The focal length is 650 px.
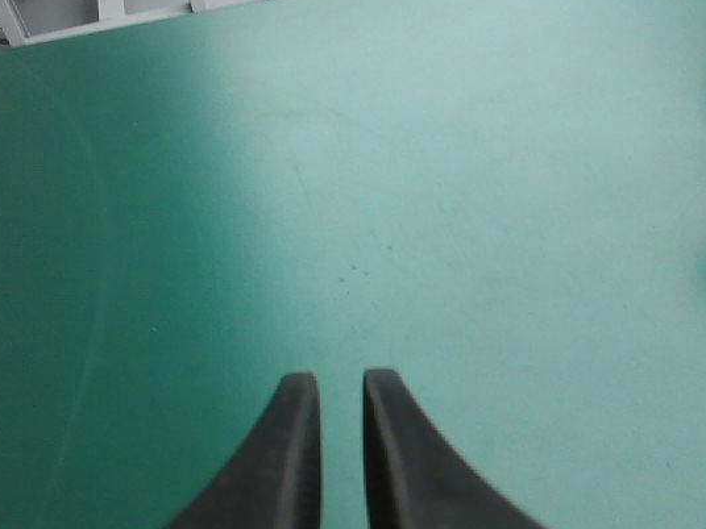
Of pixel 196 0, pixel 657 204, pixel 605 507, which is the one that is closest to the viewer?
pixel 605 507

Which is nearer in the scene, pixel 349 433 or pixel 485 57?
pixel 349 433

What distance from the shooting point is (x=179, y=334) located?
1.335 ft

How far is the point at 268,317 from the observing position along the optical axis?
41.0 centimetres

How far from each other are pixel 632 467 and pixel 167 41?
573 mm

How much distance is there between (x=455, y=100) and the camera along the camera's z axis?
0.550 meters

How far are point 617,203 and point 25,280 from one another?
410 mm

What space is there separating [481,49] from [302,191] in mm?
238

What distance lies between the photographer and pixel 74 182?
52.0cm

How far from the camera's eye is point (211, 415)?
368 mm

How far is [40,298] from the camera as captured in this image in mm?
438

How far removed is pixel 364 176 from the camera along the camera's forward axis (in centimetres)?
49.4

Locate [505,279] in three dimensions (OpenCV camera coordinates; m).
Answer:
(0.096, 0.009, 0.415)

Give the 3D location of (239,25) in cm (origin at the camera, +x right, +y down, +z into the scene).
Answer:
(-11.9, -25.1, 67.4)

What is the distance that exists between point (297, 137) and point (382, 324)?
207 mm

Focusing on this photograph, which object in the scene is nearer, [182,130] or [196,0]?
[182,130]

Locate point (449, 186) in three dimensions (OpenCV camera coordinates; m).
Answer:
(0.071, -0.058, 0.478)

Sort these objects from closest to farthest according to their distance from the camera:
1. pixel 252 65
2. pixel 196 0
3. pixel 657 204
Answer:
pixel 657 204, pixel 252 65, pixel 196 0

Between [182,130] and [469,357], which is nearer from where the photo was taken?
[469,357]

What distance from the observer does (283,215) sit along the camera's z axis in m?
0.473

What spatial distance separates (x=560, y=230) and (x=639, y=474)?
0.167m

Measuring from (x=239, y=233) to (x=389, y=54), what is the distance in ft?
0.837

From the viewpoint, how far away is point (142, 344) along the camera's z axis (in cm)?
40.5
